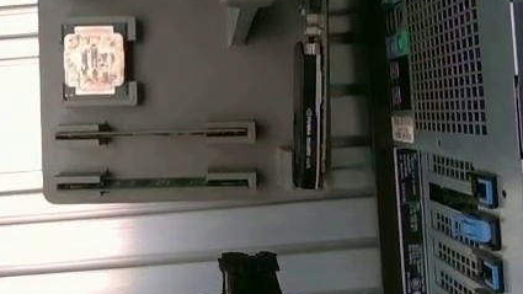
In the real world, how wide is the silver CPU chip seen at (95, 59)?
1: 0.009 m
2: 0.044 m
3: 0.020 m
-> 2
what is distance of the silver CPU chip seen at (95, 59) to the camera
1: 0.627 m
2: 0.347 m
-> 2
